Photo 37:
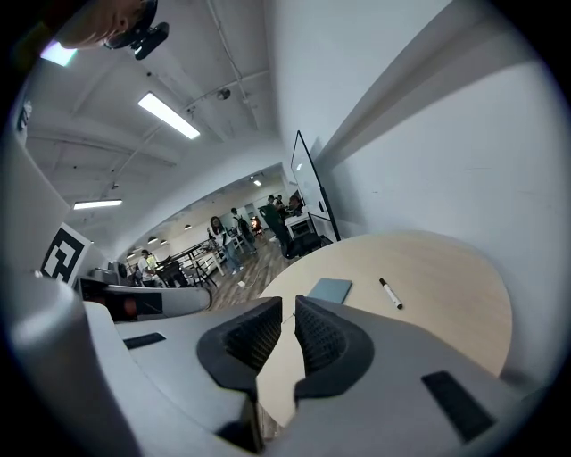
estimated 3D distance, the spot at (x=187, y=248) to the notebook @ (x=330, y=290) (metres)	6.17
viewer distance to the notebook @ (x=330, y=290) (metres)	0.52
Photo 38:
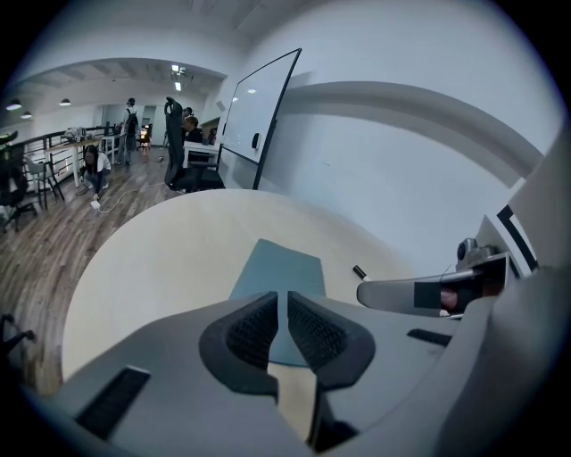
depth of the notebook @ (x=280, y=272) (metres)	0.25
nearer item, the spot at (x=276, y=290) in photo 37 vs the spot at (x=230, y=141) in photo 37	spot at (x=276, y=290) in photo 37
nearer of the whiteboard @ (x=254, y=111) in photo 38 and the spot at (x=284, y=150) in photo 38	whiteboard @ (x=254, y=111) in photo 38
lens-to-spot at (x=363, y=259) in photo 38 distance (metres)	0.40
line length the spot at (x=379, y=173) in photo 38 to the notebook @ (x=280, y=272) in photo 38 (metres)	0.74
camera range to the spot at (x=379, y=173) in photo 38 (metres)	0.62
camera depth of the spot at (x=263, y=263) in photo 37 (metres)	3.52
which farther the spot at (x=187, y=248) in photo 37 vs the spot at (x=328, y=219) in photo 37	spot at (x=187, y=248) in photo 37
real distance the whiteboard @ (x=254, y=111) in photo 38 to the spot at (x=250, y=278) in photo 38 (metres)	1.27
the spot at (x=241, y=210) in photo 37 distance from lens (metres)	5.12
